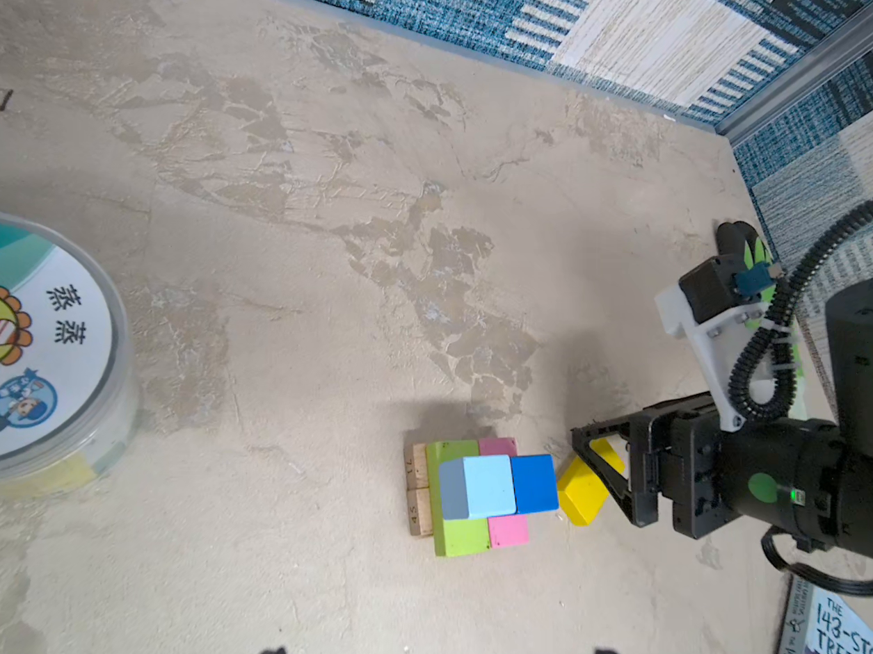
### If we moved the yellow block at (x=585, y=495) instead of the camera, which way sideways would it need to go to be horizontally centred in the photo?
Left

### Is the light-blue cube at (x=474, y=480) narrow enough to fit between gripper fingers opened all the way to 2 cm? Yes or no?
No

